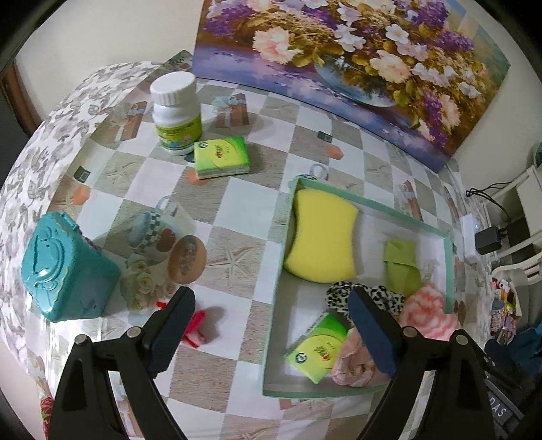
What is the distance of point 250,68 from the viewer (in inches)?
11.25

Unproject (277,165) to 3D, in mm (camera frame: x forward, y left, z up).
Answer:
(262, -10, 89)

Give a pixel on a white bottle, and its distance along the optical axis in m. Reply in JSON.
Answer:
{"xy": [174, 112], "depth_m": 0.173}

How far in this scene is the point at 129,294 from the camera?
174 millimetres

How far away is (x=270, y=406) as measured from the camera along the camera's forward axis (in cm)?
16.1

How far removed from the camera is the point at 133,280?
180mm

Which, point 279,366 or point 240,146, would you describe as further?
point 240,146

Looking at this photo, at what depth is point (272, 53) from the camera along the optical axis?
0.257m

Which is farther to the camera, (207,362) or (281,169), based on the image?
(281,169)

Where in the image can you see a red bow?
[195,321]

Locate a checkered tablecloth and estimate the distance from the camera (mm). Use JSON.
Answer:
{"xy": [237, 210], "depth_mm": 229}

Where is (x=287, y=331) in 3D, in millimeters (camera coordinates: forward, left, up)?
(193, -17, -100)

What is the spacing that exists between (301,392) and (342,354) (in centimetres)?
6.0

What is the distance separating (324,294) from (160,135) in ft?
0.861

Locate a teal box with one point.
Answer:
(64, 267)

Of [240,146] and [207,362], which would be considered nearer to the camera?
[207,362]

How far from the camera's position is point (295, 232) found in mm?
205

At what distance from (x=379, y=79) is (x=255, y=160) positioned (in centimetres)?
27.3

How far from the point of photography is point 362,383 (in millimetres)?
167

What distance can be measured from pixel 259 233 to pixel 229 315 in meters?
0.093

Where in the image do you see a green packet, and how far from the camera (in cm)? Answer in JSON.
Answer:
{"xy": [222, 157], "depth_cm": 22.2}

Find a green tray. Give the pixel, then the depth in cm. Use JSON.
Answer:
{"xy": [373, 208], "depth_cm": 24.8}

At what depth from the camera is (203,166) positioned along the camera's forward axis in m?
0.216
